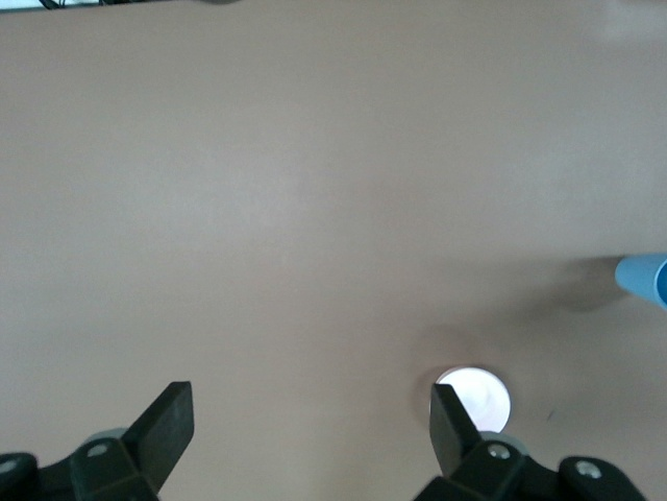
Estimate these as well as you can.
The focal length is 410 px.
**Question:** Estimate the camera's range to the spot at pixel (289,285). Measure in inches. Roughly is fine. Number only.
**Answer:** 26

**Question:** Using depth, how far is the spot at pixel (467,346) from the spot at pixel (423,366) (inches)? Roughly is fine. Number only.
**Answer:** 3

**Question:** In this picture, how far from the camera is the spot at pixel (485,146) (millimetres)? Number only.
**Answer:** 617

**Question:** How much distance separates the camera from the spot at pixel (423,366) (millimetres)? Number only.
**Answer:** 647

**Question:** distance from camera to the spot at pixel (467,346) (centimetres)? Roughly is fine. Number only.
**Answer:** 64

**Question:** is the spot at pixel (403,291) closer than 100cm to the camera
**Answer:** Yes.

